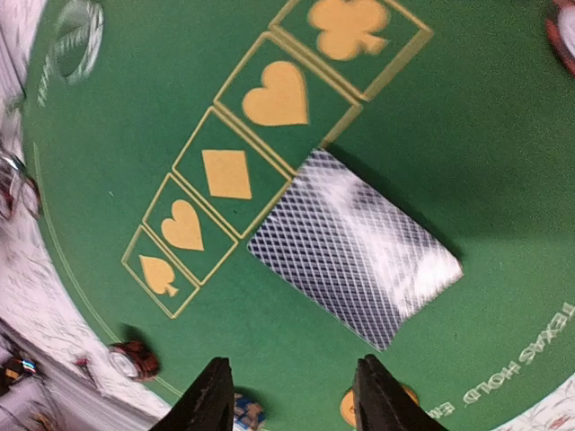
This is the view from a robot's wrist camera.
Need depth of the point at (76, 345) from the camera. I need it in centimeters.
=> About 28.6 centimeters
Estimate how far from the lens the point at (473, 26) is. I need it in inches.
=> About 3.7 inches
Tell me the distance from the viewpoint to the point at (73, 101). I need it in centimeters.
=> About 17.4 centimeters
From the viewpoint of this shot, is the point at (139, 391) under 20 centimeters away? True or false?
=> False
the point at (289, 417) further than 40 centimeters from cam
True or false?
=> False
